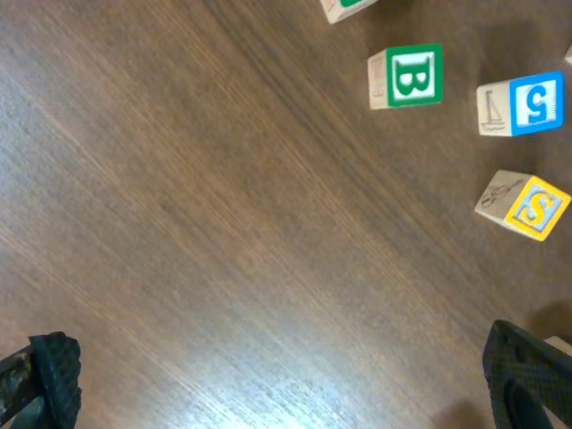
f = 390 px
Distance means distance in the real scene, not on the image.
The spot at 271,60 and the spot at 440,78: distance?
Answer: 9 centimeters.
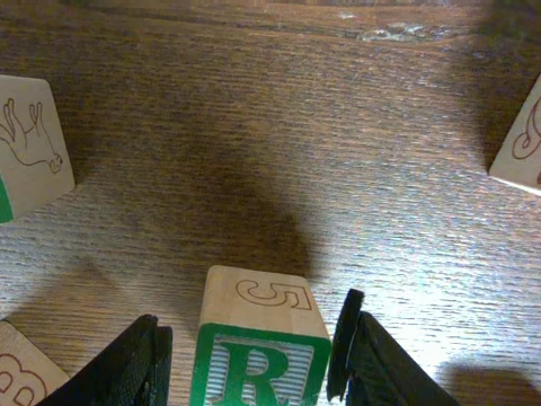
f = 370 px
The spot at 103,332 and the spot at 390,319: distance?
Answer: 9 centimeters.
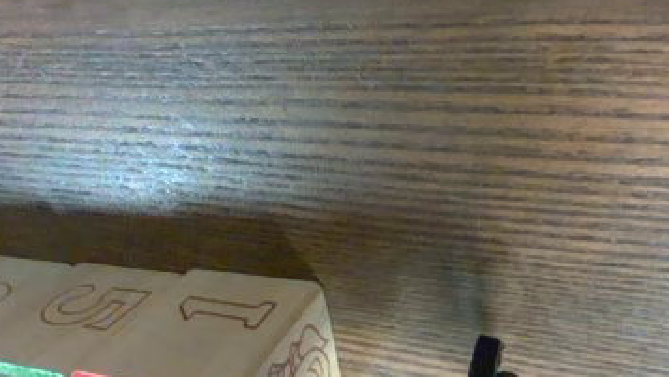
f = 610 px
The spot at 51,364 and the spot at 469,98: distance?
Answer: 8 centimeters.
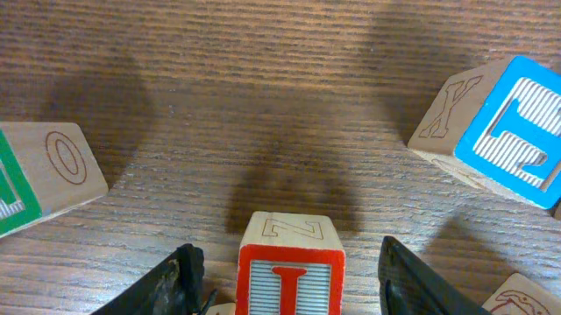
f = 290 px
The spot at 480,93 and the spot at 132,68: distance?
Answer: 12 centimeters.
